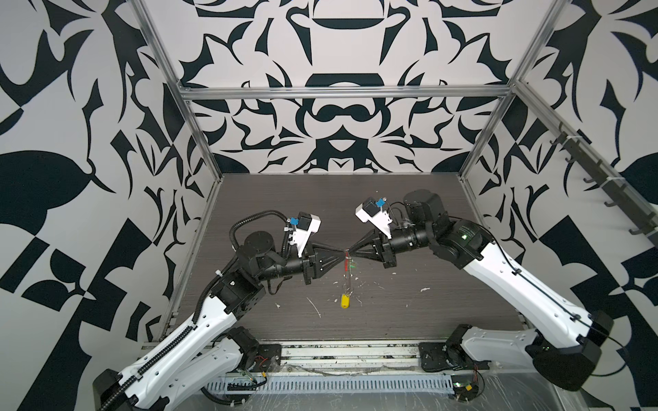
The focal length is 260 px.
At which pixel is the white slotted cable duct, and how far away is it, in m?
(412, 383), 0.717 m
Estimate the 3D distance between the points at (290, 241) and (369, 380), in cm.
47.9
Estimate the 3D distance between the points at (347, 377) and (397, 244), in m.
0.444
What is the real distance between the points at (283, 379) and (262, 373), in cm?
6.5
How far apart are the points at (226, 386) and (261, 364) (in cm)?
10.4
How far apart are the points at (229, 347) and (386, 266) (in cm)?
42.5
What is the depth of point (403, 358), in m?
0.765
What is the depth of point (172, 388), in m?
0.485
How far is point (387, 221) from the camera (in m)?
0.560
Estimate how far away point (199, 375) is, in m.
0.534
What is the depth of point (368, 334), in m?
0.799
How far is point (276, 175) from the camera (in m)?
1.236
